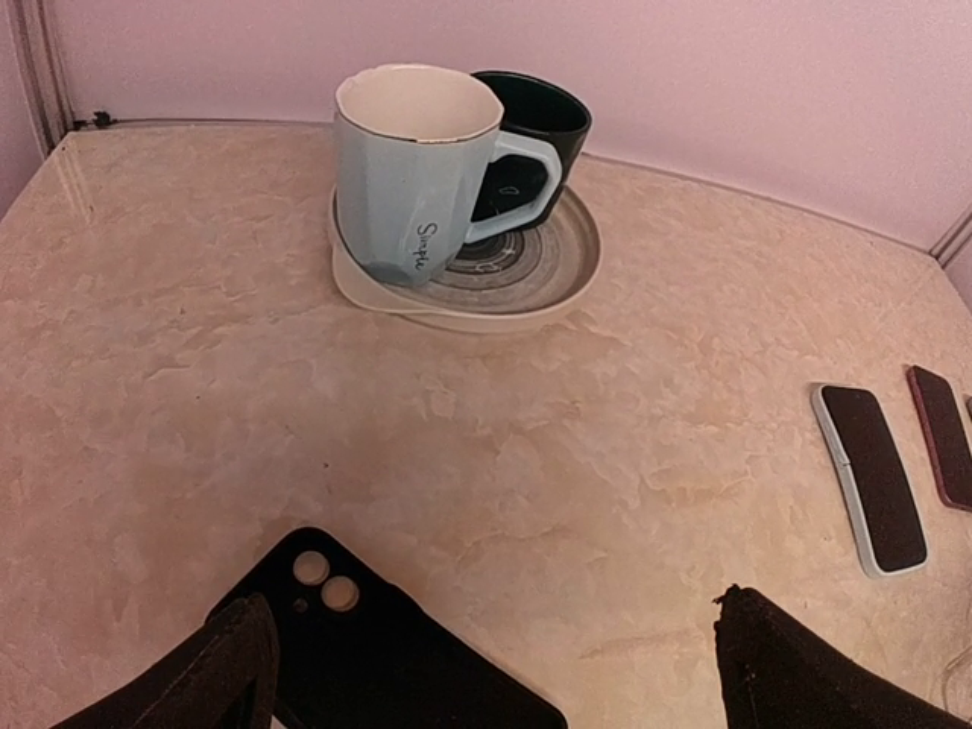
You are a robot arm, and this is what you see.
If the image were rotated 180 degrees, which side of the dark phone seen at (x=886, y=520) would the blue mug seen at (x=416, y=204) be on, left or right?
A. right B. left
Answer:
A
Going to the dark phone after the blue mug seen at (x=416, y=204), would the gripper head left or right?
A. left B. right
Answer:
B
